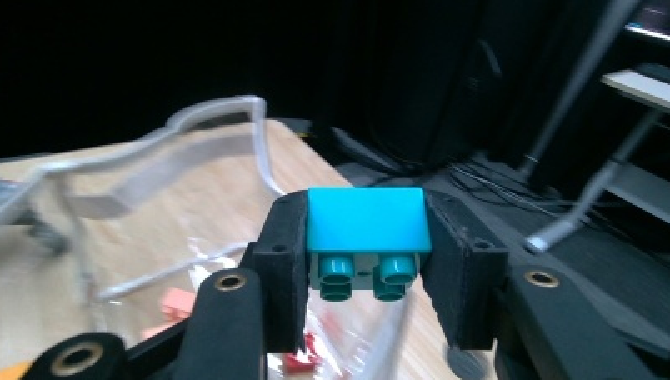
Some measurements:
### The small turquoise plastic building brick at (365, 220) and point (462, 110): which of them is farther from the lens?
Point (462, 110)

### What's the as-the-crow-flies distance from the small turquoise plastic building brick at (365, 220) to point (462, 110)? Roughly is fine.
Approx. 1.68 m

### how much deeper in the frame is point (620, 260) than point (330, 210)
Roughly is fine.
Approx. 1.49 m

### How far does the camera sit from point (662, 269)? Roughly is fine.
Approx. 1.58 m

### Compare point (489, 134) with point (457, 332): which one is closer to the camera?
Point (457, 332)

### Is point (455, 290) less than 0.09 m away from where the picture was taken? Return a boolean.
True

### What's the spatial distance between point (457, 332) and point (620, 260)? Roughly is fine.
Approx. 1.97 m

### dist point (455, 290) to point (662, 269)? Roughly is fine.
Approx. 2.09 m

